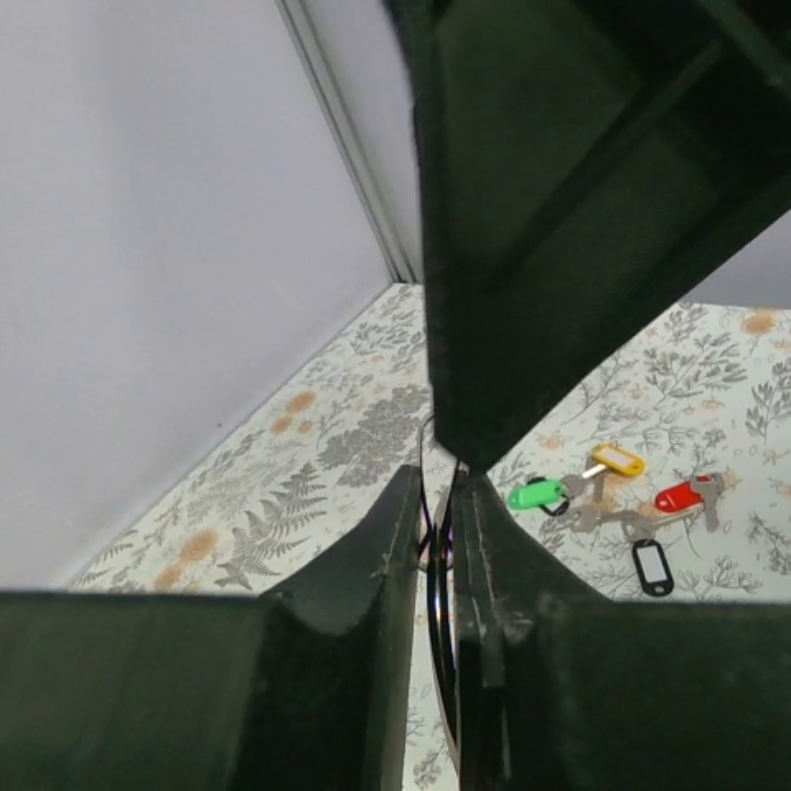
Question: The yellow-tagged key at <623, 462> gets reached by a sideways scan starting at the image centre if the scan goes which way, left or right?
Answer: Right.

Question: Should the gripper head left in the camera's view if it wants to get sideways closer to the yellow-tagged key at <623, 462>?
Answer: No.

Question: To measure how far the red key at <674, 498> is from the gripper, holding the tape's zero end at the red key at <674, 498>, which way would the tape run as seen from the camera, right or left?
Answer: Left.

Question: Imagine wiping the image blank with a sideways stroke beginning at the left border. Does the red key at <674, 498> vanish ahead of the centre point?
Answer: No.

